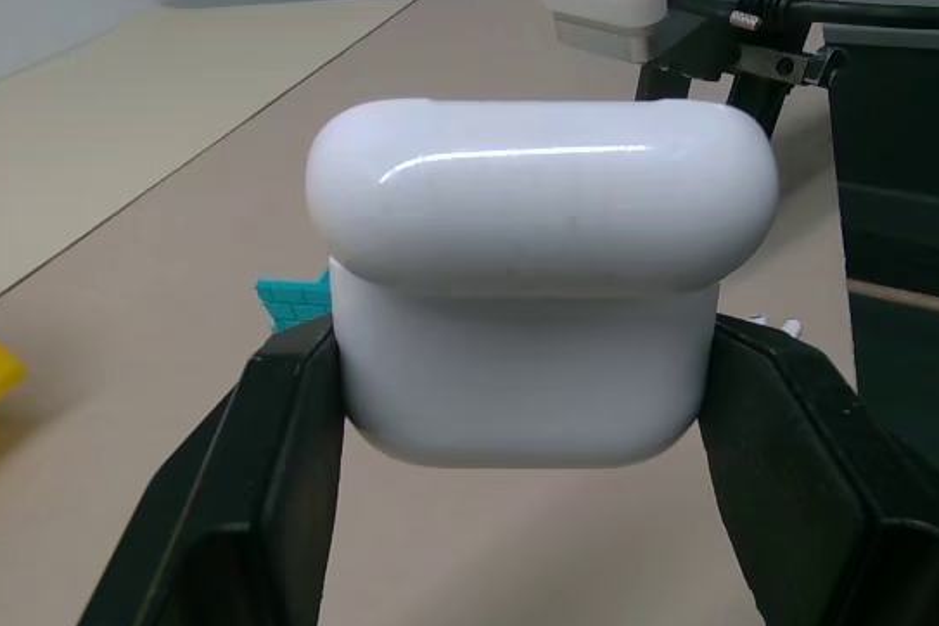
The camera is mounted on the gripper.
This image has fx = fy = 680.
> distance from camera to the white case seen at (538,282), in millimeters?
71 millimeters
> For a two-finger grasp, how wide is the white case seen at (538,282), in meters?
0.045 meters
